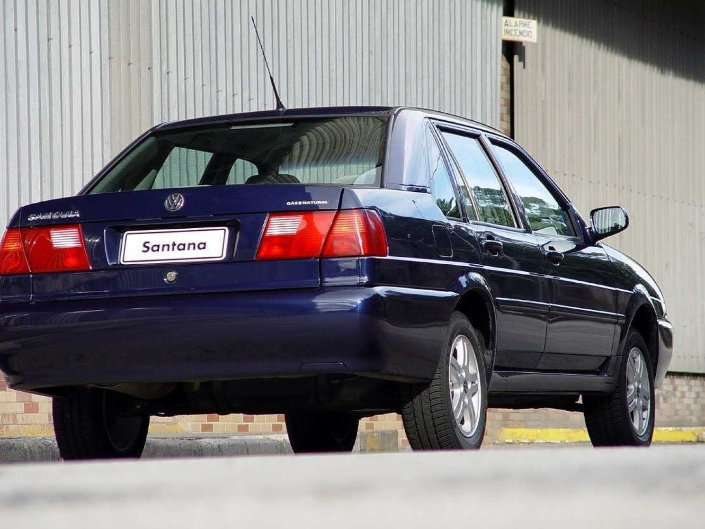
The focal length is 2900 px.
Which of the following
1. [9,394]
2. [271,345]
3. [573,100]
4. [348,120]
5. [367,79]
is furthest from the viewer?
[573,100]

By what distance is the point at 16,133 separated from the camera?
66.1 ft

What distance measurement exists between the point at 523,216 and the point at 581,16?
64.9 ft

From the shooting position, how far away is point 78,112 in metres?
21.3

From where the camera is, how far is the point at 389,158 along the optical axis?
37.2 ft

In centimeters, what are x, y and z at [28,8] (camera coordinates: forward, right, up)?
(2037, -228, 180)

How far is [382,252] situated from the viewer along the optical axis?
1044 centimetres

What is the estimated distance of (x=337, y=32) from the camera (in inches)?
1028

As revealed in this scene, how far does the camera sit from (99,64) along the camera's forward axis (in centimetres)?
2157

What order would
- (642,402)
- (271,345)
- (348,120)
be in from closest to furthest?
(271,345) → (348,120) → (642,402)

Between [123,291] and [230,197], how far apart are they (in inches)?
20.9

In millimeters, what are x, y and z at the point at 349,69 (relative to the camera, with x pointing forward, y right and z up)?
(26280, -26, 1768)

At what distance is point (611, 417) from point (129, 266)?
4.82 m

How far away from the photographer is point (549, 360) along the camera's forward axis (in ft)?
44.4

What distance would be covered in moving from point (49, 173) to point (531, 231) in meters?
7.52

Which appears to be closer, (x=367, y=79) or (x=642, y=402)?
(x=642, y=402)

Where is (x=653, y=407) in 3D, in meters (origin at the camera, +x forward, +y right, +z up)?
(16.18, 1.68, -0.79)

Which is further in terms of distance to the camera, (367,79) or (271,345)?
(367,79)

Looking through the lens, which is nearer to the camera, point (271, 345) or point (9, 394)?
point (271, 345)

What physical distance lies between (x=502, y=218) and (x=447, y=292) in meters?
2.10

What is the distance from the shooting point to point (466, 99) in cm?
2942

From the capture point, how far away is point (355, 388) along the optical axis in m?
11.1

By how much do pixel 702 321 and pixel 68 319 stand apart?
2599 cm
